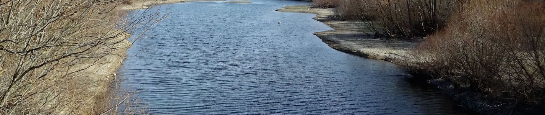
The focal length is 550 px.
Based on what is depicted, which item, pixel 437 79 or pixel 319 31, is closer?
pixel 437 79

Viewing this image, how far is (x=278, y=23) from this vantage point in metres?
47.9

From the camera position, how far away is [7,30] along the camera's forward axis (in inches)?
286

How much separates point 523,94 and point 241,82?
9872mm

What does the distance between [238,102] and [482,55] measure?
8.30m

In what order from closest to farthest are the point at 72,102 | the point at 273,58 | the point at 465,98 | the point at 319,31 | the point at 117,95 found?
the point at 72,102, the point at 117,95, the point at 465,98, the point at 273,58, the point at 319,31

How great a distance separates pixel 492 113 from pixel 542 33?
2.83 meters

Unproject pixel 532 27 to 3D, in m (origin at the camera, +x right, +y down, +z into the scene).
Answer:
(7.87, -0.92, 17.01)

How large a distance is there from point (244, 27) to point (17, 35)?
37000mm

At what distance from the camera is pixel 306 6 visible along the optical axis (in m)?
75.3

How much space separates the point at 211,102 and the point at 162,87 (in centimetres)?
316

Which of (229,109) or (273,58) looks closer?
(229,109)

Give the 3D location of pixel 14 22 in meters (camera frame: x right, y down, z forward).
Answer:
(-3.18, -0.43, 6.61)

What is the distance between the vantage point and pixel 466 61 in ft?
64.1

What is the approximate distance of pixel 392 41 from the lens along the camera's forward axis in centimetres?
3422

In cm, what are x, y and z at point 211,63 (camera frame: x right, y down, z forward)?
(-287, 30, 2570)

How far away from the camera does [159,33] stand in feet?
125

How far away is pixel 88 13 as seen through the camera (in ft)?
27.5

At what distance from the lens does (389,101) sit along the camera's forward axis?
18940 mm

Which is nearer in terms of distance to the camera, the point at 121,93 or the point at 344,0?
the point at 121,93

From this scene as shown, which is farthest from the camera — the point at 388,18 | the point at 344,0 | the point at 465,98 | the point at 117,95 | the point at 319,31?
the point at 344,0

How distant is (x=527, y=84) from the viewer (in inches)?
676

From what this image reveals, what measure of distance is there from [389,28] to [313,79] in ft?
51.8
